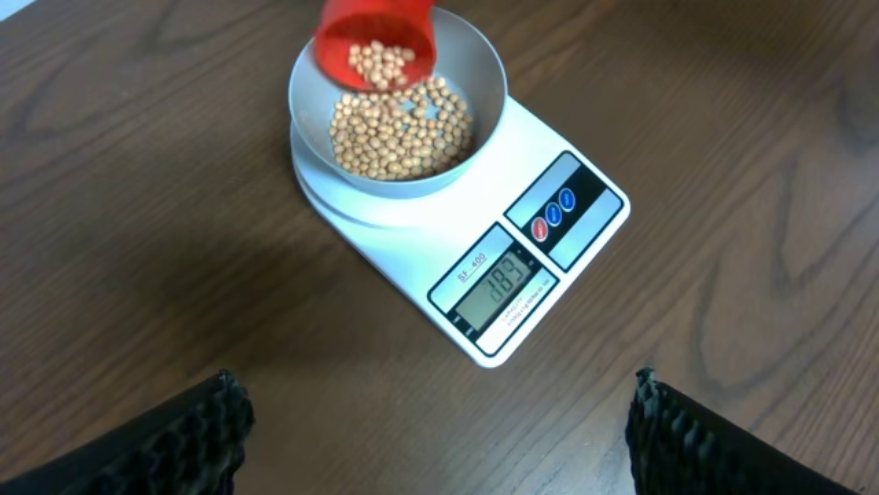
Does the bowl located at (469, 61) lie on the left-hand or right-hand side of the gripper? Right!
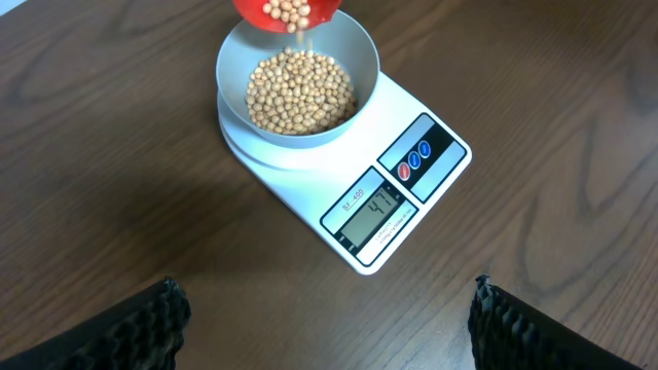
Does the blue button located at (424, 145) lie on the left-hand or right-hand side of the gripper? Right!
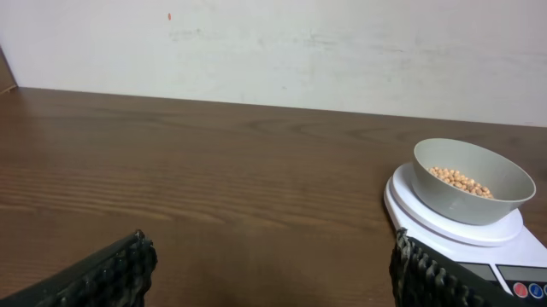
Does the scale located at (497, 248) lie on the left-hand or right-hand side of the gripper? Right!
